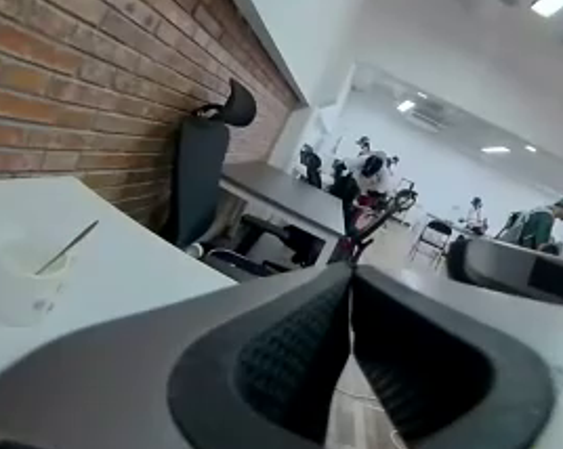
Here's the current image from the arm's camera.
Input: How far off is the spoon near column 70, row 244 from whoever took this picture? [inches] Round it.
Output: The depth is 24 inches.
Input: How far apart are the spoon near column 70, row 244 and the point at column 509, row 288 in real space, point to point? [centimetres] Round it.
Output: Close to 69 centimetres.
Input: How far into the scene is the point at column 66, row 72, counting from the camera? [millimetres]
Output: Depth: 608 millimetres.
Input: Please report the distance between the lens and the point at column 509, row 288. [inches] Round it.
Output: Roughly 6 inches from the viewpoint.
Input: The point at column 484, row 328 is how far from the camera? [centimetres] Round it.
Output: 7 centimetres.
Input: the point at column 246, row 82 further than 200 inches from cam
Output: no
